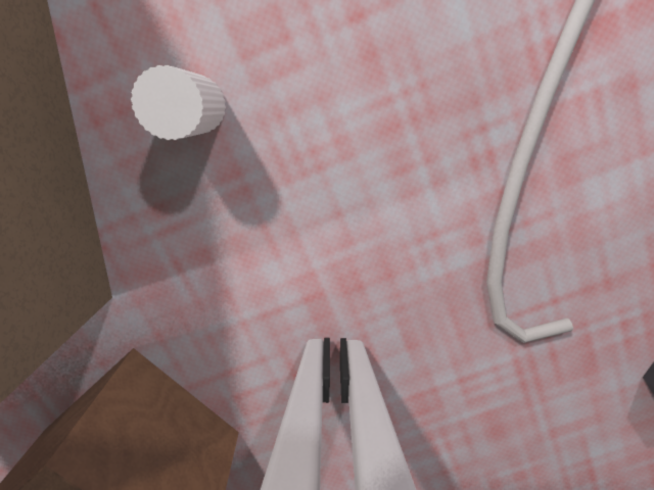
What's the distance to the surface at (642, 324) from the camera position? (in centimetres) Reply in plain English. That's 15.0 cm.
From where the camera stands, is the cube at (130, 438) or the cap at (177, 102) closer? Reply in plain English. The cap is nearer.
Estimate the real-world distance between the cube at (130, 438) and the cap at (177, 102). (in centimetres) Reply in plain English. 9.6 cm or so.
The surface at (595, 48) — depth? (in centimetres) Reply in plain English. Estimated at 12.0 cm.
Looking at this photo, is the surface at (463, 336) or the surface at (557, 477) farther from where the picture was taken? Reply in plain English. The surface at (557, 477) is more distant.
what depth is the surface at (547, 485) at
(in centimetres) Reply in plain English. 17.3 cm from the camera.
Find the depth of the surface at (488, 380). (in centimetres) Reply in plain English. Somewhere near 15.6 cm.
